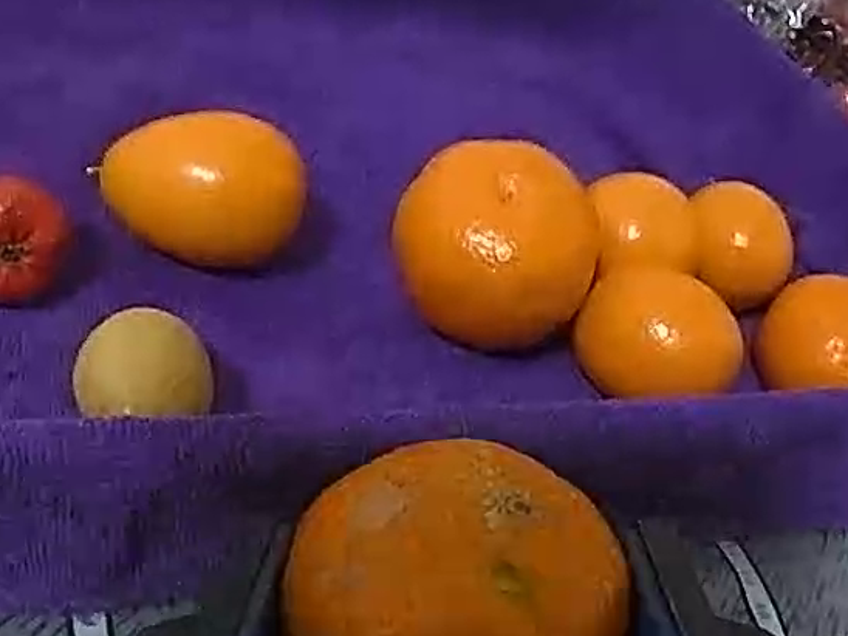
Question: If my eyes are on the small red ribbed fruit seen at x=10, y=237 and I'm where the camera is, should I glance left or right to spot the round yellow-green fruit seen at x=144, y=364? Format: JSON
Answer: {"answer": "right"}

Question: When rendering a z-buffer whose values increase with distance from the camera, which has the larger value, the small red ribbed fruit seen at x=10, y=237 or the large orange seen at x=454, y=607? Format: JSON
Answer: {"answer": "the small red ribbed fruit"}

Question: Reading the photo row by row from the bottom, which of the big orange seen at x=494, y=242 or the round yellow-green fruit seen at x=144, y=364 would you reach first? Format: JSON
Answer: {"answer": "the round yellow-green fruit"}

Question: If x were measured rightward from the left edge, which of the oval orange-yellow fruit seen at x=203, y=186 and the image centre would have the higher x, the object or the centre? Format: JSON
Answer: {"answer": "the centre"}

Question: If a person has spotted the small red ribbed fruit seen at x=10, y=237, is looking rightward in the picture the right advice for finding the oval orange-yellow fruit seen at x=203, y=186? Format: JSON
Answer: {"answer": "yes"}

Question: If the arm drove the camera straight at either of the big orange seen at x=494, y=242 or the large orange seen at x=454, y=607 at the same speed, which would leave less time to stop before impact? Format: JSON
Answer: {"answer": "the large orange"}

